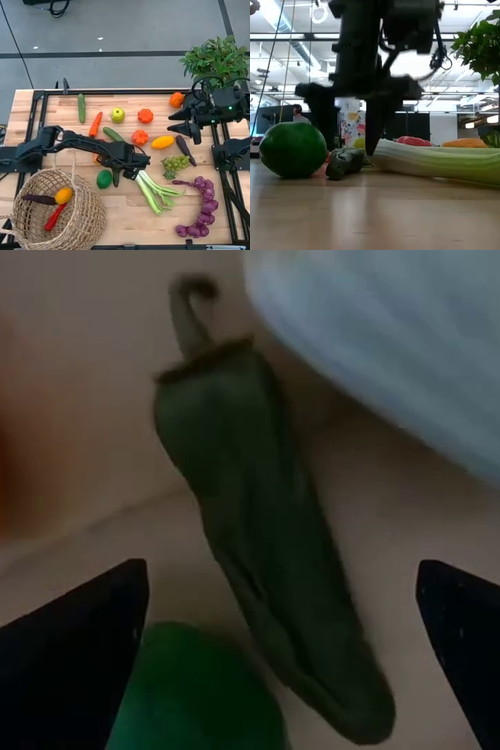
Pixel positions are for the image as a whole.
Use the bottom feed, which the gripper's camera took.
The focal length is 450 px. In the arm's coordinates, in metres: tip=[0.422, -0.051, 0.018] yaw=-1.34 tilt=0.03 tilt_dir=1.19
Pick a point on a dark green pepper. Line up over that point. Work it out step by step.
Dark green pepper: at (271, 550)
Going straight down, the gripper lands at: (286, 568)
Gap right in the image ≈ -0.004 m
Gap up in the image ≈ 0.005 m
Image right, in the arm's axes = (cos(yaw), sin(yaw)) = (cos(-1.34), sin(-1.34)) = (0.229, -0.973)
Image up, in the arm's axes = (-sin(yaw), cos(yaw)) = (0.973, 0.229)
Move = gap right × image right + gap up × image up = -0.004 × (0.229, -0.973) + 0.005 × (0.973, 0.229) = (0.004, 0.005) m
Target = tip + move = (0.422, -0.051) + (0.004, 0.005) = (0.426, -0.046) m
Distance to move = √(0.004² + 0.005²) = 0.006 m
Lined up before the move (within 0.02 m)? 0.006 < 0.02, so yes
